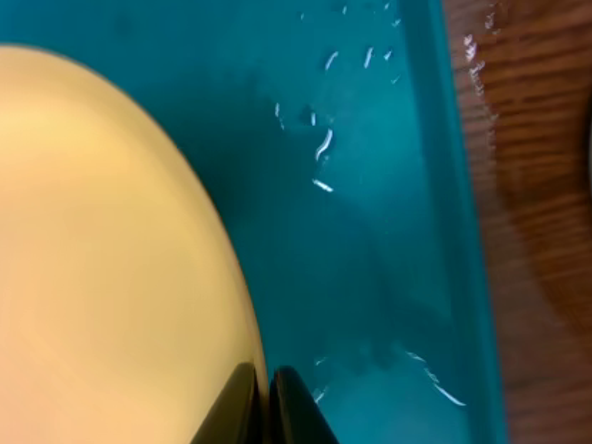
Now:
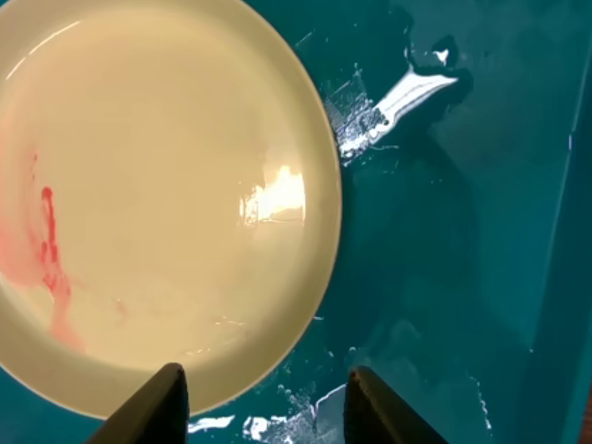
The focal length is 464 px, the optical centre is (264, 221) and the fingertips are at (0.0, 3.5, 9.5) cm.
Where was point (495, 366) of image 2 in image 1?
[430, 342]
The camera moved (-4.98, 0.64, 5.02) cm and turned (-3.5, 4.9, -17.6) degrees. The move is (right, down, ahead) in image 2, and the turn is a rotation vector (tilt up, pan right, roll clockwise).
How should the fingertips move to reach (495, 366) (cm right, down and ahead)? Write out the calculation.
Match in image 1: (430, 342)
Lens distortion: small
Corrected for the turn = (430, 342) rotated by (3.5, -4.9, 17.6) degrees = (347, 347)
Parallax in x = 347 - 495 = -148 px
Pixels from centre = 347 - 264 = 83 px
Depth = (focal length × move right - pixels from centre × move ahead) / parallax = (464 × (-4.98) - 83 × 5.02) / (-148) = (-2310.72 - 416.66) / (-148) = -2727.38 / (-148) = 18.4 cm
Right of the camera = (x - centre x) × depth / focal length = (495 - 264) × 18.4 / 464 = 9.2 cm
Down from the camera = (y - centre y) × depth / focal length = (366 - 221) × 18.4 / 464 = 5.8 cm
From the fingertips = (right, down, depth) - fingertips = (9.2, 5.8, 18.4) - (0.0, 3.5, 9.5) = (9.2, 2.3, 8.9) cm
If I closed now, would that point be between the fingertips? no
